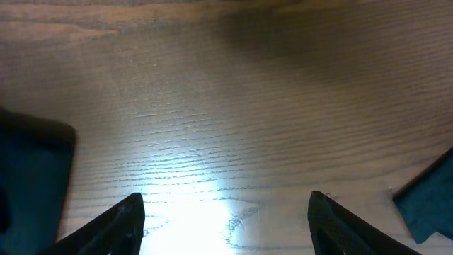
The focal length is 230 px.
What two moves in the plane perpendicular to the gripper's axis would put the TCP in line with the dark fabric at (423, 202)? 19.9 centimetres right and 9.3 centimetres down
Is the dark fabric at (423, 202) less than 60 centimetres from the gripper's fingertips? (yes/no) yes
